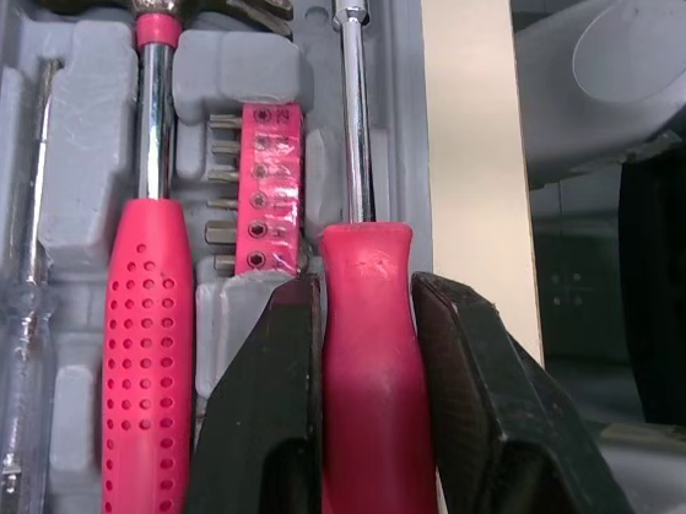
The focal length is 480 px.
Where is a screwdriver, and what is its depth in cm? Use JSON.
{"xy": [365, 243], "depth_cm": 9.0}
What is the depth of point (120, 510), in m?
0.109
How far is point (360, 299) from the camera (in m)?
0.086
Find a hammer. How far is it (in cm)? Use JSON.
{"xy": [151, 317], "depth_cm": 11.5}
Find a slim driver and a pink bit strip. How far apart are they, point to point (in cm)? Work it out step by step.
Slim driver: at (23, 352), depth ≈ 11.6 cm
Pink bit strip: at (260, 191), depth ≈ 12.4 cm
Gap across the image ≈ 7.0 cm
Depth gap = 12.4 - 11.6 = 0.8 cm
Straight-line distance = sqrt(gap across the image^2 + depth gap^2) = sqrt(7.0^2 + 0.8^2) = 7.0 cm
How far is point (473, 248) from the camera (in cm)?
14.8
